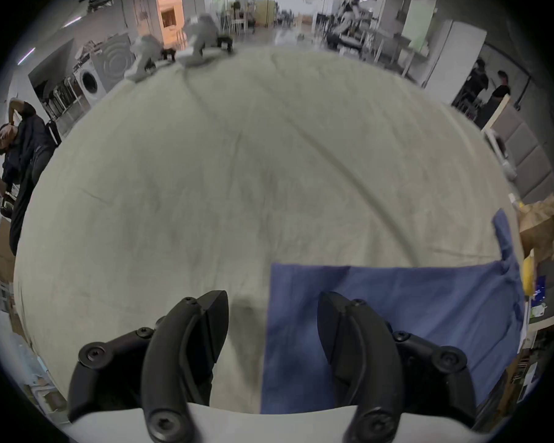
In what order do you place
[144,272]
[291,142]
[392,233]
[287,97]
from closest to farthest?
1. [144,272]
2. [392,233]
3. [291,142]
4. [287,97]

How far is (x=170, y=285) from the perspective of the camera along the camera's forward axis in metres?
0.122

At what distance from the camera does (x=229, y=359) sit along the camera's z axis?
103 mm

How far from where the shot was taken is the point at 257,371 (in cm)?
10.1

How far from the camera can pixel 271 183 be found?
168mm

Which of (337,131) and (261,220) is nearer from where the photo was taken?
(261,220)

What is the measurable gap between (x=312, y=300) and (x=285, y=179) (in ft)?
0.379

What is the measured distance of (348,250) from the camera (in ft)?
0.479

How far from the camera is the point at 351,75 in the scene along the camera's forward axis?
34.5 centimetres

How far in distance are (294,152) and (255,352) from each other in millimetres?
199

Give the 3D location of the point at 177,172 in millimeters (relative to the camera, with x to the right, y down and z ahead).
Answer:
(-109, -53, 167)

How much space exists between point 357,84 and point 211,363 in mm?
539

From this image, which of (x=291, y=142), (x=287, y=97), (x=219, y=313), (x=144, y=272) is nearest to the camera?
(x=219, y=313)

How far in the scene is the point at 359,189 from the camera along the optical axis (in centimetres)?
17.5

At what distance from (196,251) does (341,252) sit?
0.124 metres

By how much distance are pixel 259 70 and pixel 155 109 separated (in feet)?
0.802

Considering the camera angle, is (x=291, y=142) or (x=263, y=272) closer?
(x=263, y=272)

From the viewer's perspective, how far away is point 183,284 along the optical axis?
0.405 ft

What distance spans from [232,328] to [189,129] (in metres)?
0.241

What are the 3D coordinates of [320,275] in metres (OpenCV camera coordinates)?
(0.035, 0.044, 0.135)

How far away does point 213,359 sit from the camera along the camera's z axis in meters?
0.075

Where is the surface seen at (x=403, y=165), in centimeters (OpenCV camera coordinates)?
(18.4, -8.0, 20.2)
